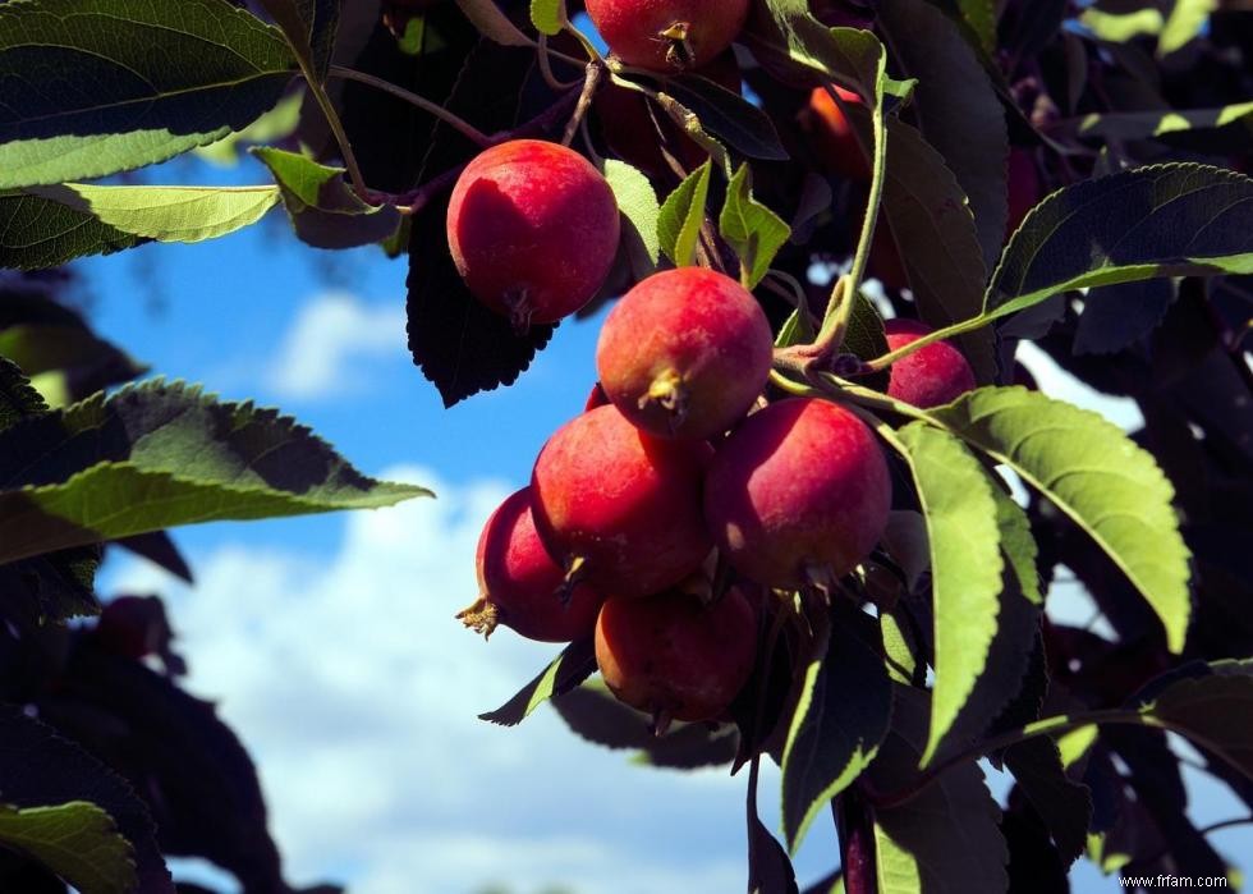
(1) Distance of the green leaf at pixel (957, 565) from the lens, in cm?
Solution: Looks like 37.7 cm.
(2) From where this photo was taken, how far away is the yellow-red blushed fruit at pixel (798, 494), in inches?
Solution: The depth is 15.3 in.
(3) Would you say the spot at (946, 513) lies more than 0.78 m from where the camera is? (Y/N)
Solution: N
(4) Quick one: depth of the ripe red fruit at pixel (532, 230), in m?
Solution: About 0.427 m.
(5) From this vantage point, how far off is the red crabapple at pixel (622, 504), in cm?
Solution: 40.3 cm, roughly.
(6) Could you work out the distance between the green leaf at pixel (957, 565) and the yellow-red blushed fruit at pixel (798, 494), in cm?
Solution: roughly 3.0 cm
